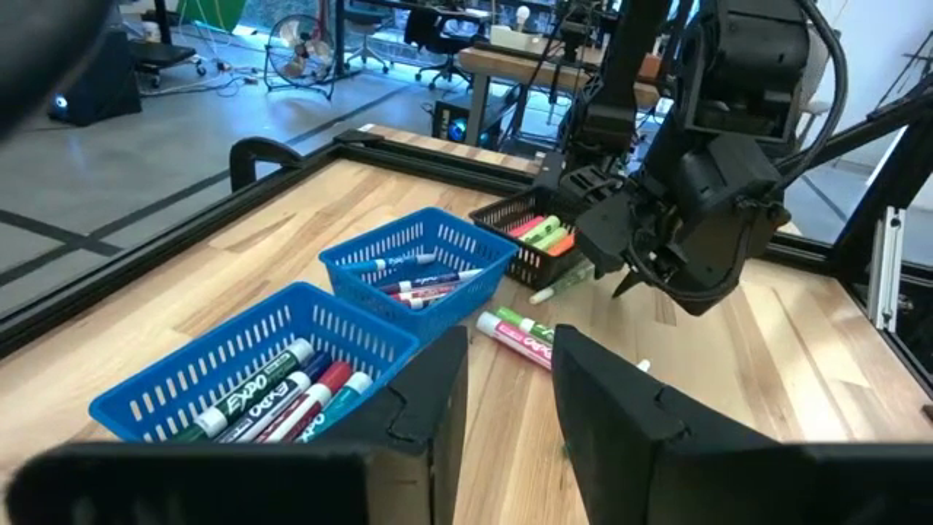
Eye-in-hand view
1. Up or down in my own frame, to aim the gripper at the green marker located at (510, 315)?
To aim directly at the green marker located at (510, 315), the end effector must shift, in its own frame, down.
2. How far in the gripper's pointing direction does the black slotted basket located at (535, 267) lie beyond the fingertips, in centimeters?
Roughly 35.3 centimeters.
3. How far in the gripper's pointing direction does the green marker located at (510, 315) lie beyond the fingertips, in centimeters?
Roughly 28.8 centimeters.
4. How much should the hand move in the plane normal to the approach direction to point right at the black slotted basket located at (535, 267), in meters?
It's 0.055 meters to the right and 0.108 meters down in the gripper's frame.
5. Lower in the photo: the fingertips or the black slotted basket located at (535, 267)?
In the photo, the fingertips appear lower than the black slotted basket located at (535, 267).
